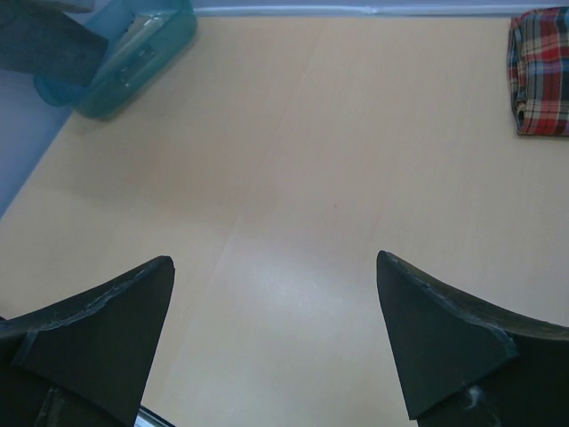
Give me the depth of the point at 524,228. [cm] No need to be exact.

40 cm

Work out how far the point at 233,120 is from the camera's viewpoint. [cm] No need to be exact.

60 cm

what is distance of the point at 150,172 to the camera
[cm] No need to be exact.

61 cm

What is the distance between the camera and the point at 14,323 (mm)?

78 mm

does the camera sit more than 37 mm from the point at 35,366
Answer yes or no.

yes

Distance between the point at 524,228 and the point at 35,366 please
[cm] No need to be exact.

46 cm

